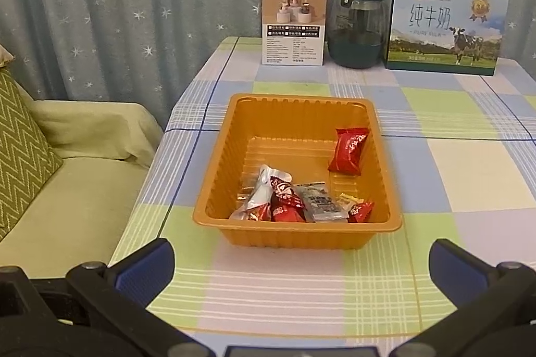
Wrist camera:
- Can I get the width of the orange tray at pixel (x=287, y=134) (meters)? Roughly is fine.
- About 0.22 meters.
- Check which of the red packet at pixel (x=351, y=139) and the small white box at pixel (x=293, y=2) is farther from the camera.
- The more distant is the small white box.
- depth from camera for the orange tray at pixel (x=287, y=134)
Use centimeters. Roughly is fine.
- Roughly 60 centimeters from the viewpoint.
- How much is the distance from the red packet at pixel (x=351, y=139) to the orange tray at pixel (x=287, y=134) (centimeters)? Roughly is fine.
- About 12 centimeters.
